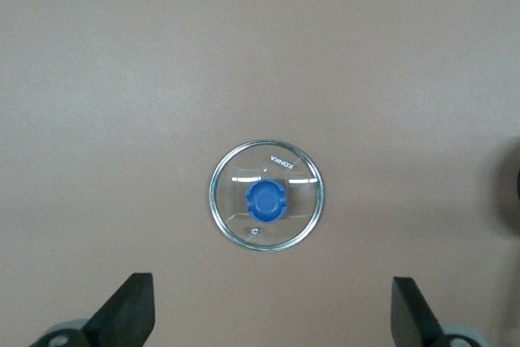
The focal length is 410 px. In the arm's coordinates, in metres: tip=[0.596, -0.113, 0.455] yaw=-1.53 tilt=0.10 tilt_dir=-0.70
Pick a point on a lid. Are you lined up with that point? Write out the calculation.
Lid: pixel (266, 188)
Going straight down, the gripper lands at: (272, 188)
Offset right in the picture ≈ -0.008 m
Offset up in the picture ≈ 0.000 m
Picture right, in the arm's axes = (cos(yaw), sin(yaw)) = (cos(-1.53), sin(-1.53)) = (0.041, -0.999)
Picture up, in the arm's axes = (-sin(yaw), cos(yaw)) = (0.999, 0.041)
Move = offset right × picture right + offset up × picture up = -0.008 × (0.041, -0.999) + 0.000 × (0.999, 0.041) = (0.000, 0.008) m
New position = tip + move = (0.596, -0.113) + (0.000, 0.008) = (0.596, -0.105) m
Distance to move = √(0.000² + 0.008²) = 0.008 m
Lined up (within 0.02 m)? 0.008 < 0.02, so yes
